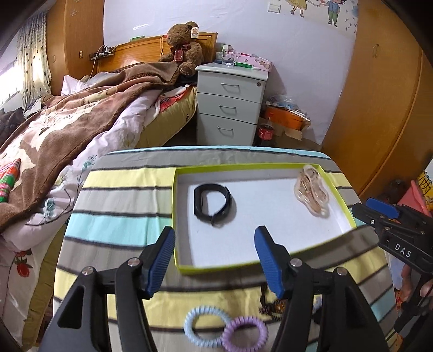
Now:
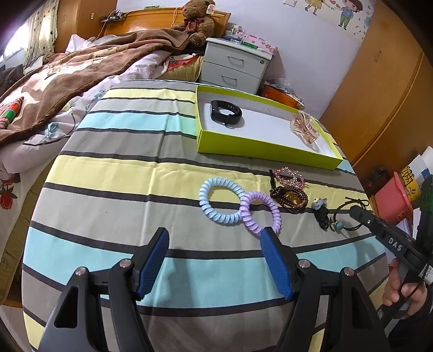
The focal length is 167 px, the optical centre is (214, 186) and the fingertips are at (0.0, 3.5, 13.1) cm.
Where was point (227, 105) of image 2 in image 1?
[214, 186]
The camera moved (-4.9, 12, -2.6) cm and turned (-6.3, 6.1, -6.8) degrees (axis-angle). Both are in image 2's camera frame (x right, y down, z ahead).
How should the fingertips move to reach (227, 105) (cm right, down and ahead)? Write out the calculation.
Same point in image 1: (214, 186)
Lens distortion: too large to triangulate
Depth by eye: about 28.0 cm
Right of the camera: about 2.5 cm
Down from the camera: about -14.8 cm
Offset = (right, down, depth) - fingertips = (2.5, -14.8, 28.0) - (0.0, 3.5, 13.1) = (2.5, -18.3, 14.9) cm
Would the fingertips close on that exact spot? no
